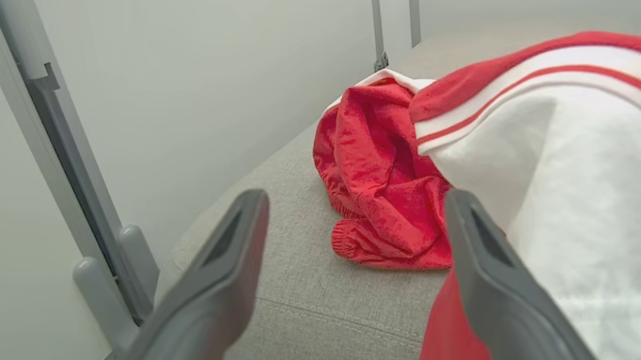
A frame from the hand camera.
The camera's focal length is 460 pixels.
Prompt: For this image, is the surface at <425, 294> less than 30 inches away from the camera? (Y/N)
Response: Y

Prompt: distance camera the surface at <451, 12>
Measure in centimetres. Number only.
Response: 124.9

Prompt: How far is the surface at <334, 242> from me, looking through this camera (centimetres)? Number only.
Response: 37.6

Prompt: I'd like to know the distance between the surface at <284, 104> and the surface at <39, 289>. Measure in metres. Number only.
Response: 0.599

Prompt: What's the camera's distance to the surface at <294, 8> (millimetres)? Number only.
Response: 1034

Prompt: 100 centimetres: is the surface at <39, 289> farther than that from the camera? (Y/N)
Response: N

